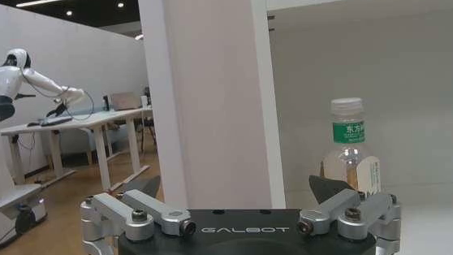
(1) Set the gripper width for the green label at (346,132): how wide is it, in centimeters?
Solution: roughly 2.7cm
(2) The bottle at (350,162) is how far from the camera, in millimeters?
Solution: roughly 413mm
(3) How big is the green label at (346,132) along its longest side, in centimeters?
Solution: roughly 3.8cm
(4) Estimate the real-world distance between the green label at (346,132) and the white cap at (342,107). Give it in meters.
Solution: roughly 0.033m
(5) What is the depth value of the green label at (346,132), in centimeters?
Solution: roughly 41.9cm
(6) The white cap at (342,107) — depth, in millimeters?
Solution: roughly 419mm
